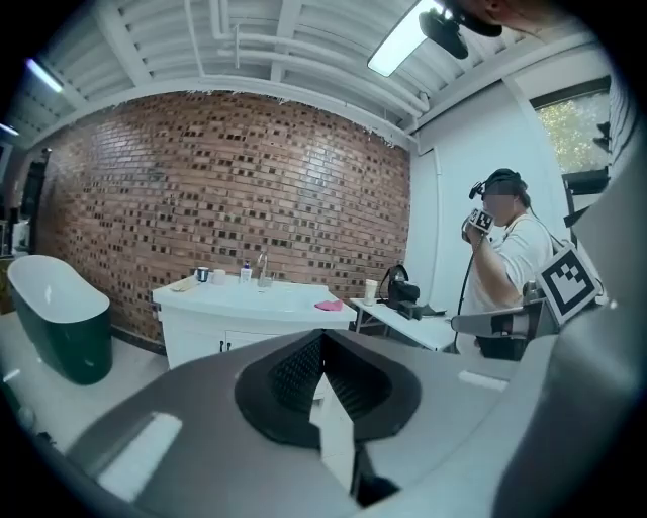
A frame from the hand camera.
**What distance is the vanity @ x=234, y=318 from the camera at? Reply in plain English.**
It's roughly 62.1 cm from the lens.

**How much farther off is the spot at x=411, y=265 than the spot at x=225, y=217? Reply in plain English.**
Something like 49.5 cm.

**Camera-to-spot at x=308, y=316 range? Reply in plain English.**
Looks like 69.9 cm.

**Depth to the spot at x=276, y=292, please. Reply in plain English.**
The camera is 96.0 cm from the spot at x=276, y=292.

**I want to know how far the spot at x=305, y=267 is from the camera. Reply in plain English.**
Around 119.9 cm.

